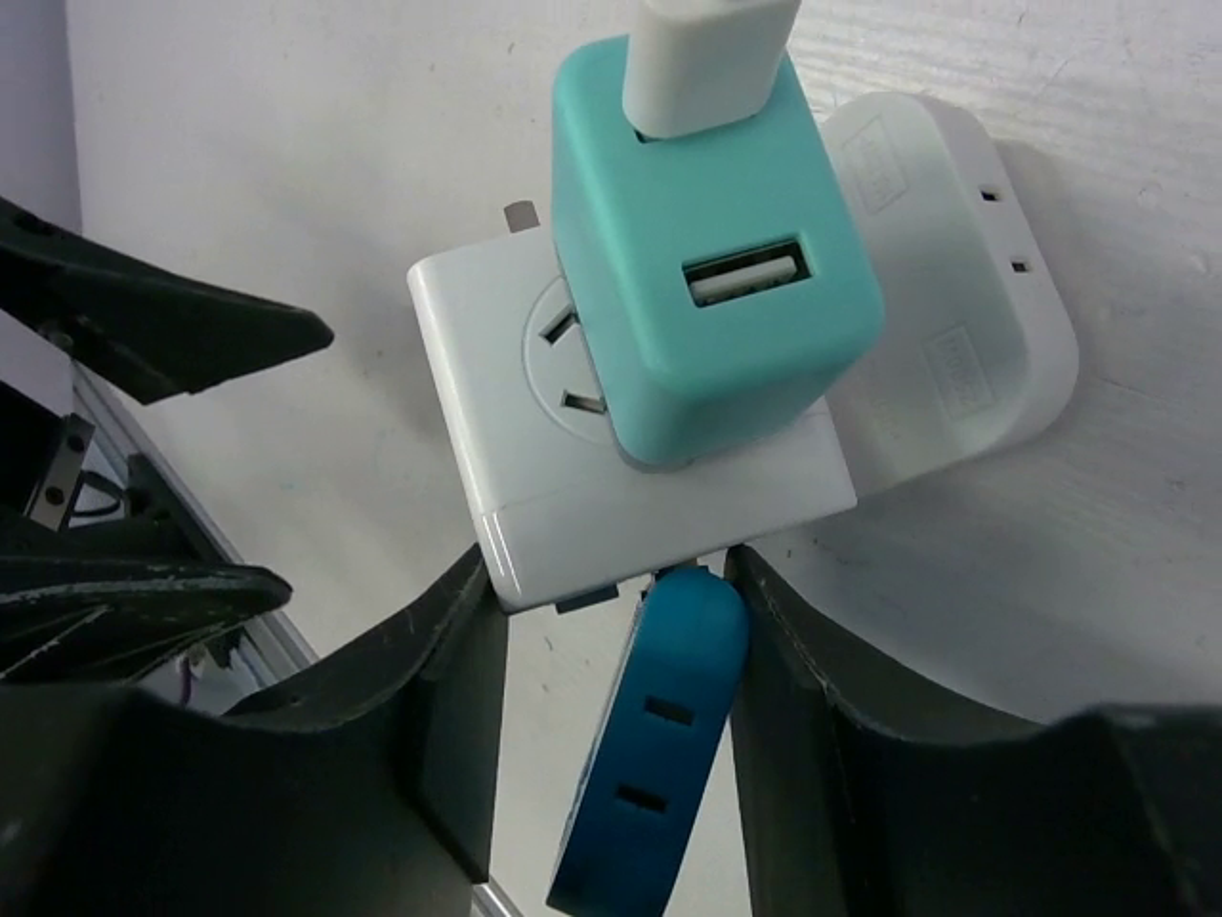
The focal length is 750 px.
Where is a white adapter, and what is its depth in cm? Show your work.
Pixel: (969, 373)
Edges: (860, 97), (979, 454)
Size in pixels = √((979 − 860)² + (454 − 97)²) = 376 px
Physical size ≈ 6.8 cm
Depth = focal length × physical size / size in pixels = 750 × 6.8 / 376 = 13.6 cm
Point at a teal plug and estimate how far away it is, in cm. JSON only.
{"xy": [715, 258], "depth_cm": 8.5}
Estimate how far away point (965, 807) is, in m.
0.035
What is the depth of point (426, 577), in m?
0.314
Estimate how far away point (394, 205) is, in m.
0.288
